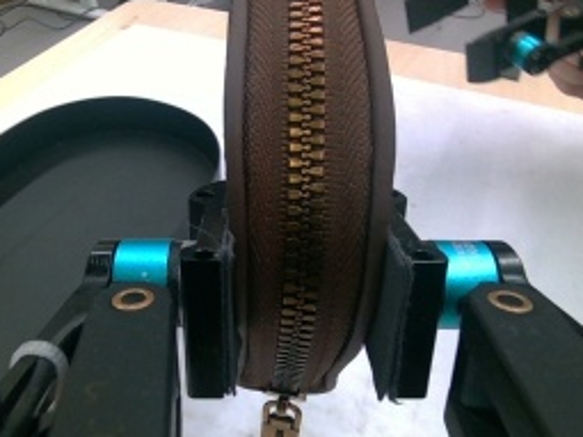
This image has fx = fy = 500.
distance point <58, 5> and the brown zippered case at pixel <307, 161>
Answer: 244.3 centimeters.
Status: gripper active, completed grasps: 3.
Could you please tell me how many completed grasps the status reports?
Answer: The status reports 3 completed grasps.
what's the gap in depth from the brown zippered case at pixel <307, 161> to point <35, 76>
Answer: 36.9 centimeters.
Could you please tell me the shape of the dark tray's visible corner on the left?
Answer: Rounded
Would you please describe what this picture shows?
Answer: A black gripper with teal parts holds a brown case with a brass-coloured zipper, with a dark tray to the left and another similar gripper at the upper right.
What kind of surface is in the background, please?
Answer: It is a white surface with a light wooden edge.
